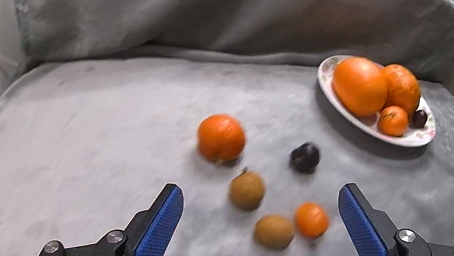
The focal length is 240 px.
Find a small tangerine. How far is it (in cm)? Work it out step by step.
Position in the image: (311, 220)
Edge pixels: (298, 233), (323, 208)
Size in the image = √((323 - 298)² + (233 - 208)²) = 35 px
True size ≈ 2.6 cm
Distance from the camera = focal length × true size / size in the image = 240 × 2.6 / 35 = 17.8 cm
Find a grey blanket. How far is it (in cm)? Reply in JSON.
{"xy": [88, 144], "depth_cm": 18.3}
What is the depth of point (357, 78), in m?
0.256
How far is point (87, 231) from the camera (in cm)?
13.0
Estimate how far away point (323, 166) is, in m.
0.224
